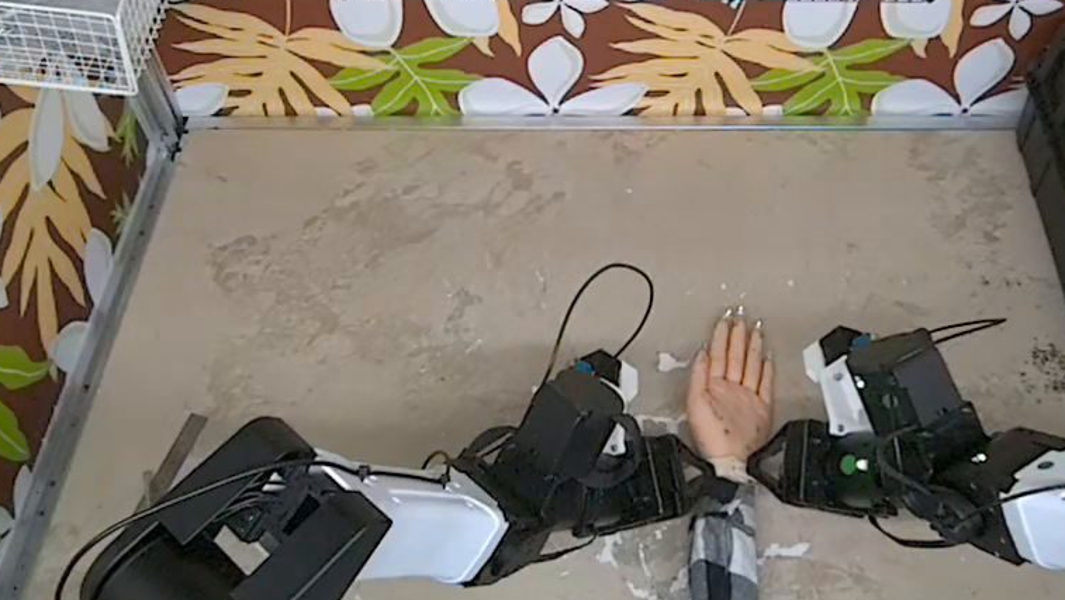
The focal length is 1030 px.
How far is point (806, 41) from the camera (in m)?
1.184
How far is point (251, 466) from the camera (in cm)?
51.6
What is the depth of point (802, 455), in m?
0.793
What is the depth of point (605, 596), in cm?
88.3
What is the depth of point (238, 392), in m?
1.006
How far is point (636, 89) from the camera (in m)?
1.242
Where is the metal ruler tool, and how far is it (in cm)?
(159, 482), 95.0 cm
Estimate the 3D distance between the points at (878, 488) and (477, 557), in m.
0.301
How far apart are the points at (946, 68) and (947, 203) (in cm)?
17.3
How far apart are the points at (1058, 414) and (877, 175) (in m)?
0.336
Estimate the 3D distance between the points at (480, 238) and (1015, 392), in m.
0.571
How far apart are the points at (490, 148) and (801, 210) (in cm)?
36.7
